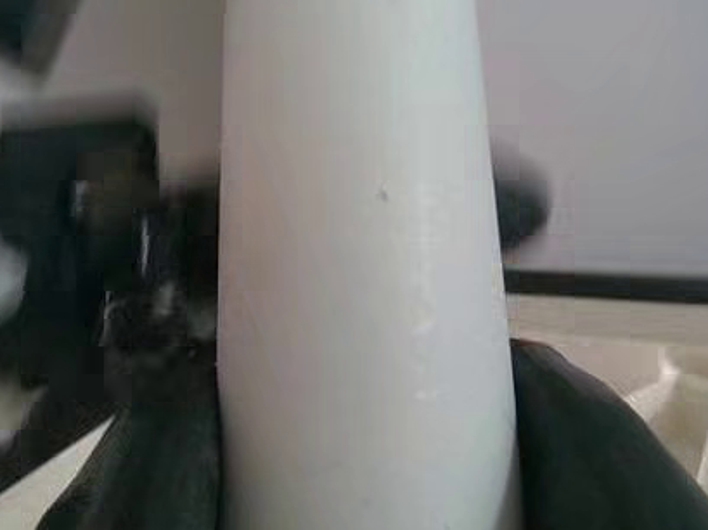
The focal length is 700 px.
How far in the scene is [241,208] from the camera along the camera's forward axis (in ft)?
0.25

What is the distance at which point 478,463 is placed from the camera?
7.0 centimetres

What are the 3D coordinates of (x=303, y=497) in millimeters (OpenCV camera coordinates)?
(-5, 23, 68)

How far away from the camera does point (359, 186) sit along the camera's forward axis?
0.07 metres

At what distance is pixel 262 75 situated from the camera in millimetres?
78

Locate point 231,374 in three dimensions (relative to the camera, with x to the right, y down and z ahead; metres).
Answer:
(-0.014, 0.012, 0.074)

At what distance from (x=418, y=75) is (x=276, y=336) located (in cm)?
3.2

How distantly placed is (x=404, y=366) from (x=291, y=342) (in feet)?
0.04

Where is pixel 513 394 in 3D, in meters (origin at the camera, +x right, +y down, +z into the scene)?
(0.017, 0.014, 0.076)

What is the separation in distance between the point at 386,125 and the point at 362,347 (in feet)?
0.08

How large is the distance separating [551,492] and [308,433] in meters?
0.02

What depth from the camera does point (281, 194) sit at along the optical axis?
0.244 ft

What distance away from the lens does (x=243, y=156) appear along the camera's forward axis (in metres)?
0.08

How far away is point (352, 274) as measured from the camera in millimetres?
72

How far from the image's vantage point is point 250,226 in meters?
0.08

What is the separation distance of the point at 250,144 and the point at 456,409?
0.119ft

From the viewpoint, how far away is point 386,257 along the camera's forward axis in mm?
72
